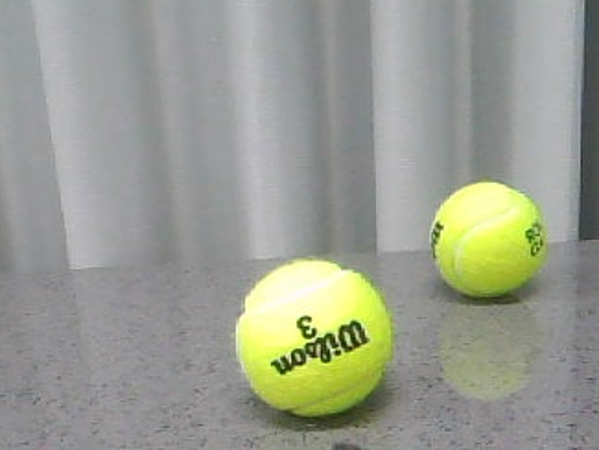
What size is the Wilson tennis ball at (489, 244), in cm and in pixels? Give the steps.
Physical size: about 6.7 cm
Opposite edges: (489, 181), (489, 296)
Apparent size = 296 - 181 = 115 px
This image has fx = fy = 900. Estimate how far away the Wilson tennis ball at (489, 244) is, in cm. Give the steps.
Distance from the camera = focal length * physical size / apparent size = 900 * 6.7 / 115 = 52.4 cm
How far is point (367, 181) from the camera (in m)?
0.67
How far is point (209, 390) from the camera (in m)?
0.43
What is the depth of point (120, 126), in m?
0.65
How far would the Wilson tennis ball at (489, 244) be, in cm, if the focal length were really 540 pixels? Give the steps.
Distance from the camera = focal length * physical size / apparent size = 540 * 6.7 / 115 = 31.5 cm
